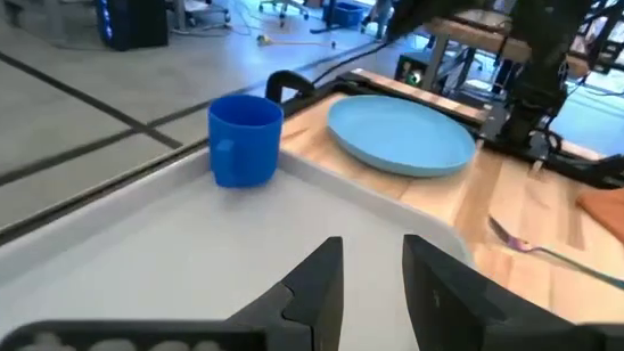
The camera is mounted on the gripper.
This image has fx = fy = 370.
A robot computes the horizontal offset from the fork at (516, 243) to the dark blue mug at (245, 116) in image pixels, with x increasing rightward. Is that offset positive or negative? negative
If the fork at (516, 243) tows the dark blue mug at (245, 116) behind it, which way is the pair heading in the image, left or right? right
